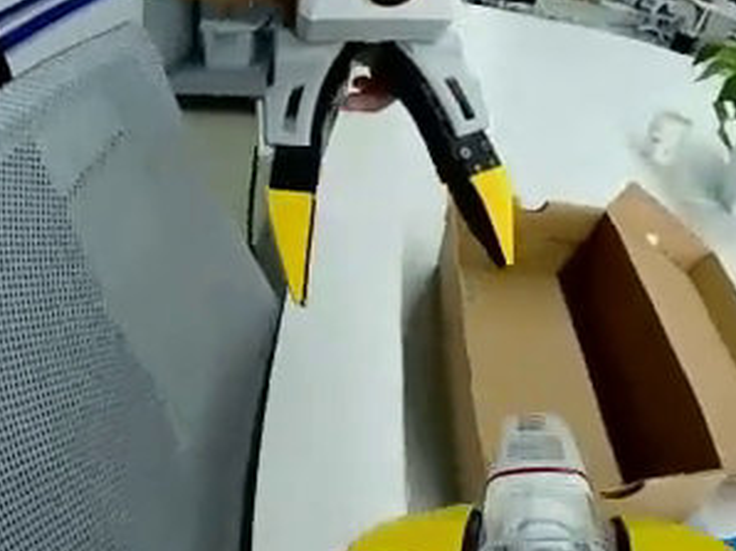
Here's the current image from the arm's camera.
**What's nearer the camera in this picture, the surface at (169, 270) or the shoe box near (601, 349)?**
surface at (169, 270)

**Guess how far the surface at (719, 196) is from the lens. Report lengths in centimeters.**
69.0

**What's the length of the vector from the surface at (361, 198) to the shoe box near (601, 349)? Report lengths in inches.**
12.5

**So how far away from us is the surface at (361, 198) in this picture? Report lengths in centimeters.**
60.5

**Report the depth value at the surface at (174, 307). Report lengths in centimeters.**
34.2

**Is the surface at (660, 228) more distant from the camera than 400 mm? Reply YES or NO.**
YES

